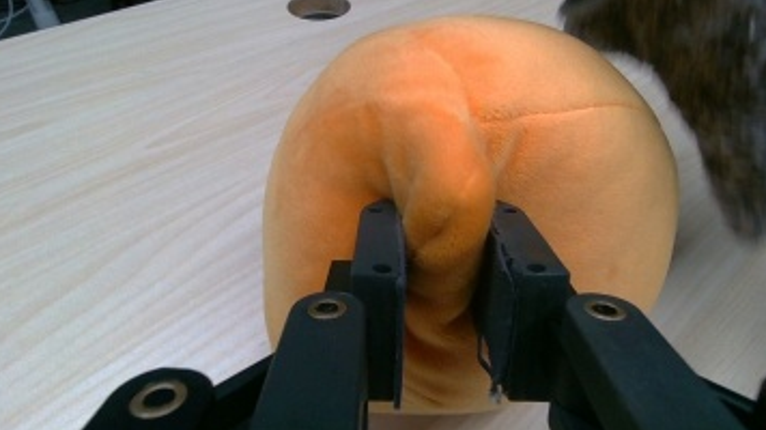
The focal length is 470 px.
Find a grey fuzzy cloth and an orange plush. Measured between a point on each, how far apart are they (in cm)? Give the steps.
Grey fuzzy cloth: at (734, 22), depth ≈ 12.2 cm
Orange plush: at (470, 112), depth ≈ 9.4 cm
Difference in the image plane ≈ 8.0 cm
Depth difference = 12.2 − 9.4 = 2.8 cm
Total distance = √(difference in the image plane² + depth difference²) = √(8.0² + 2.8²) = 8.5 cm
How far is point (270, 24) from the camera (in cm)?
34.3
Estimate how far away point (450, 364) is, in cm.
10.0
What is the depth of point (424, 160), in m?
0.088
